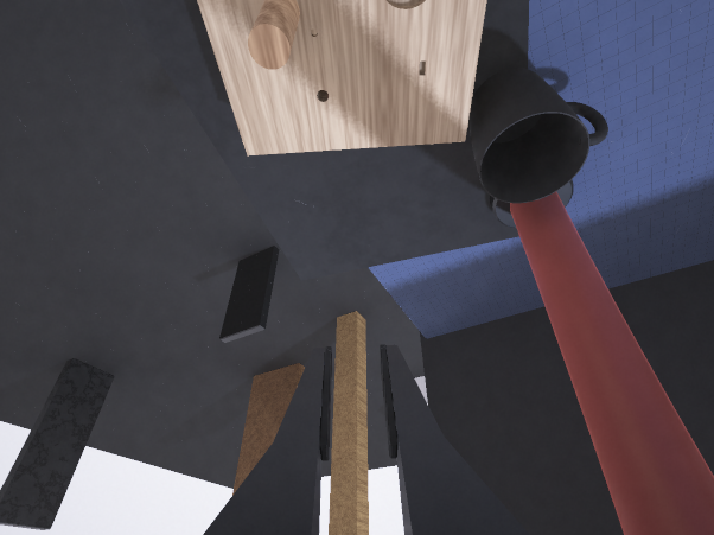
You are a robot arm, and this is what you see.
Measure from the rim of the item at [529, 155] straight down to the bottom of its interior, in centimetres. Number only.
9.0
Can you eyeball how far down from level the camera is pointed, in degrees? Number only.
42
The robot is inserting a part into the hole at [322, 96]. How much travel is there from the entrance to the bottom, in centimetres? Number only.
1.6
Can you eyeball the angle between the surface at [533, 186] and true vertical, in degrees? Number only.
2
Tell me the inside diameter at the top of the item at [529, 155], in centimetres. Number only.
8.6
